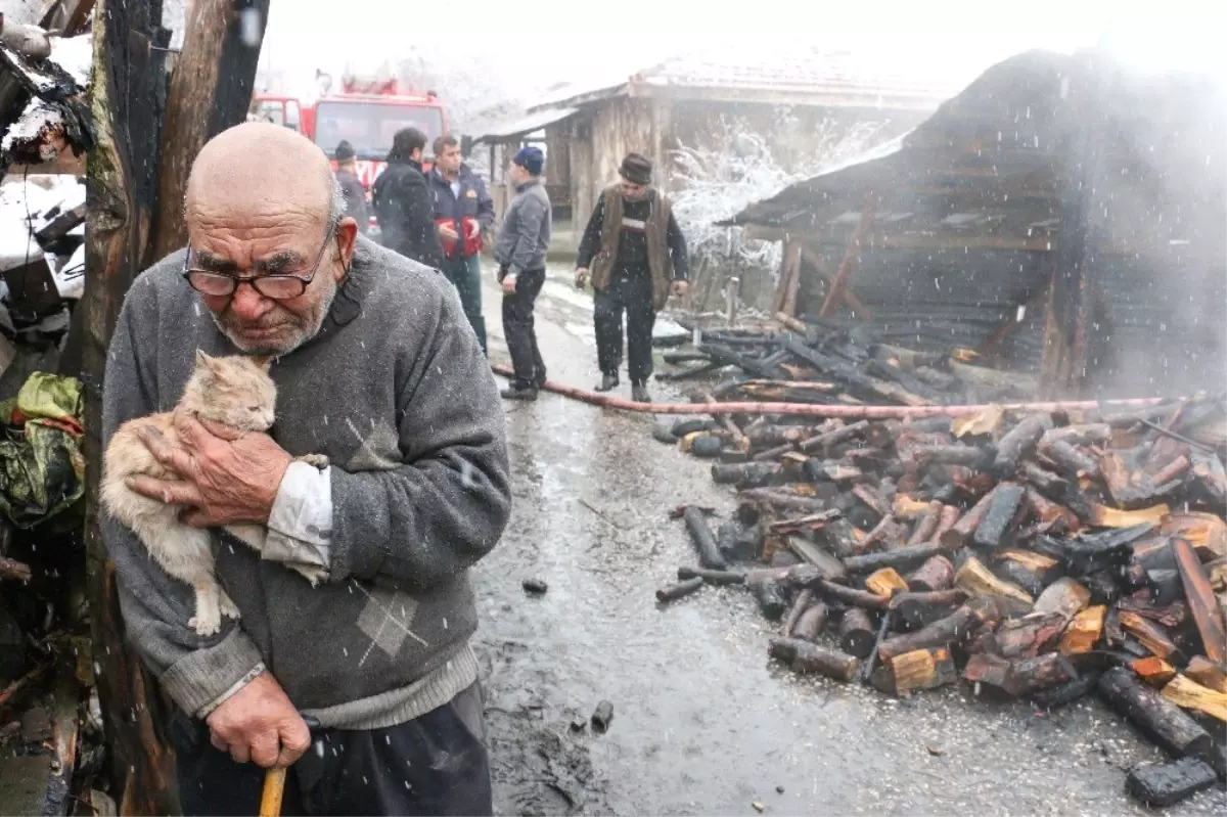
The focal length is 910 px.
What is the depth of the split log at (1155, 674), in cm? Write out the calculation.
Opposite edges: (1134, 658), (1169, 681)
Actual size ≈ 19.5 cm
Size in the image = √((1169 − 1134)² + (681 − 658)²) = 42 px
Depth = focal length × actual size ÷ size in the image = 910 × 19.5 ÷ 42 = 422.5 cm
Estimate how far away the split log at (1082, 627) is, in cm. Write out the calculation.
Opposite edges: (1100, 604), (1070, 655)
Actual size ≈ 29.5 cm
Size in the image = √((1100 − 1070)² + (655 − 604)²) = 59 px
Depth = focal length × actual size ÷ size in the image = 910 × 29.5 ÷ 59 = 455.0 cm
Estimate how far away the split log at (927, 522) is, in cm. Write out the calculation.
Opposite edges: (936, 499), (913, 544)
Actual size ≈ 32.1 cm
Size in the image = √((936 − 913)² + (544 − 499)²) = 51 px
Depth = focal length × actual size ÷ size in the image = 910 × 32.1 ÷ 51 = 572.8 cm
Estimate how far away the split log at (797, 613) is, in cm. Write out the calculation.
Opposite edges: (809, 588), (782, 635)
Actual size ≈ 30.0 cm
Size in the image = √((809 − 782)² + (635 − 588)²) = 54 px
Depth = focal length × actual size ÷ size in the image = 910 × 30.0 ÷ 54 = 505.6 cm
